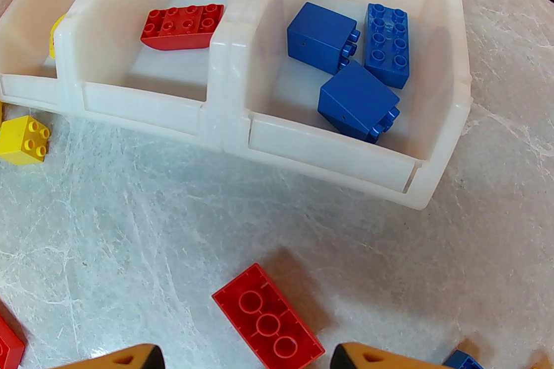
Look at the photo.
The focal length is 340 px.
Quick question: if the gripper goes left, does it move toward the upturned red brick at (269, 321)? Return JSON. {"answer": false}
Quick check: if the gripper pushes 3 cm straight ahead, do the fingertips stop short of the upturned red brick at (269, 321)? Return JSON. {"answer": true}
